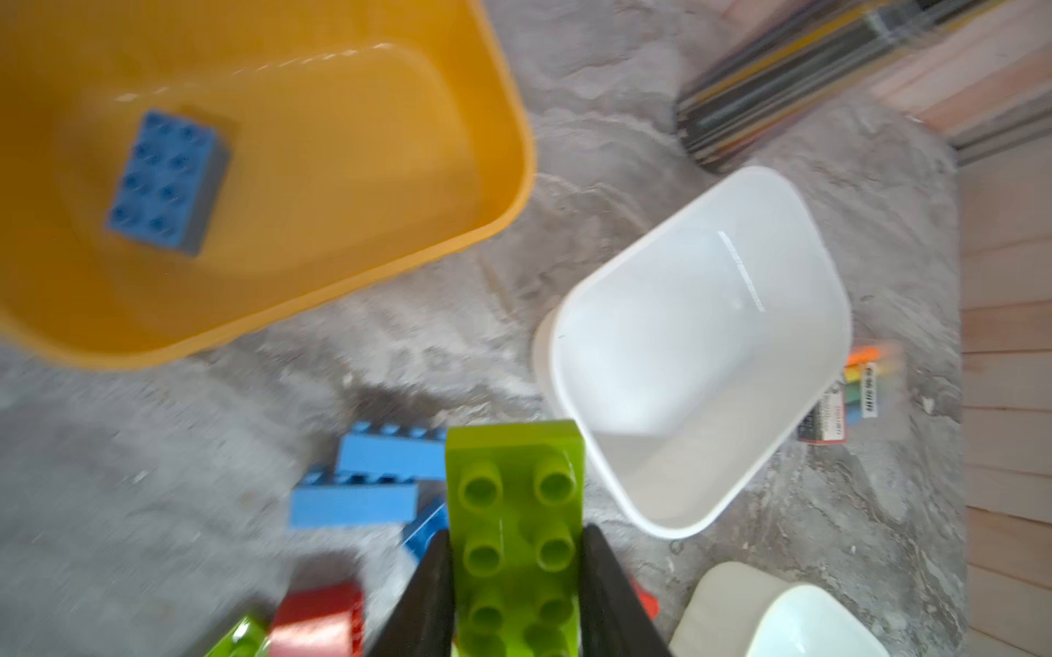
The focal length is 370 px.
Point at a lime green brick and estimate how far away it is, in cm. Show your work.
Location: (513, 466)
Endpoints: (450, 539), (580, 539)
Size in pixels = 580 - 450 = 130 px
Actual size ~ 3.0 cm
Distance = focal length * actual size / size in pixels = 370 * 3.0 / 130 = 8.5 cm
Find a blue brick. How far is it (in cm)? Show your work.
Location: (177, 162)
Endpoints: (150, 244), (189, 120)
Size in pixels = sqrt((189 - 150)**2 + (244 - 120)**2) = 130 px
Actual size ~ 6.4 cm
Distance = focal length * actual size / size in pixels = 370 * 6.4 / 130 = 18.2 cm
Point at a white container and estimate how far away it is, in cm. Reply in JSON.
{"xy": [692, 350], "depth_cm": 31.3}
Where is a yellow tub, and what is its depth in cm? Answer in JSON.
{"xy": [359, 99], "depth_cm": 23.9}
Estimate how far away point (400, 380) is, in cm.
24.2
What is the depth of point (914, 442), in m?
0.41
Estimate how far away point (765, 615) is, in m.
0.24
